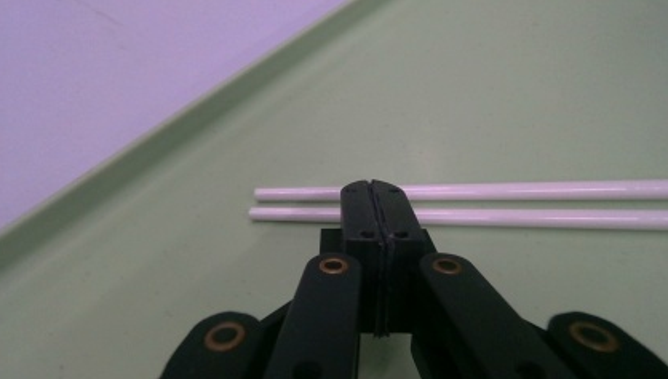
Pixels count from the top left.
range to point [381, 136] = 5.2 in
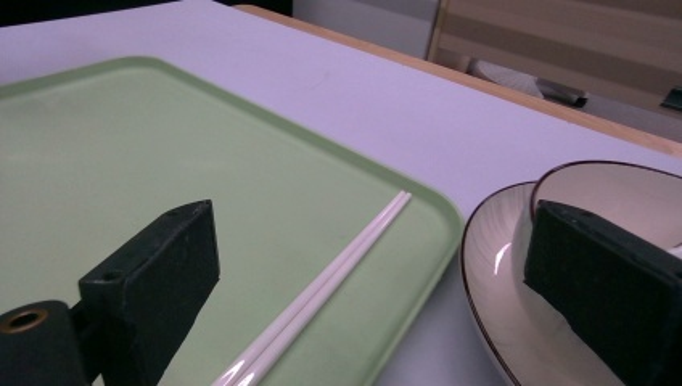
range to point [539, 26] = 44.7 in
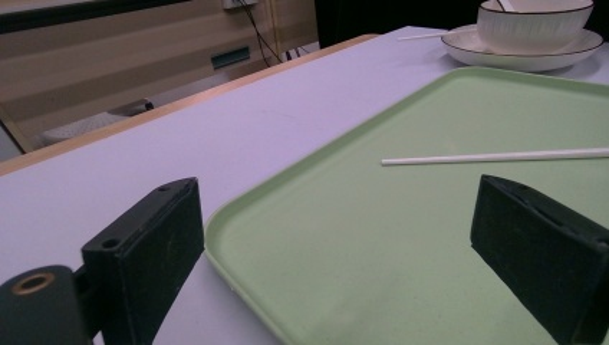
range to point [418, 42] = 21.1 in
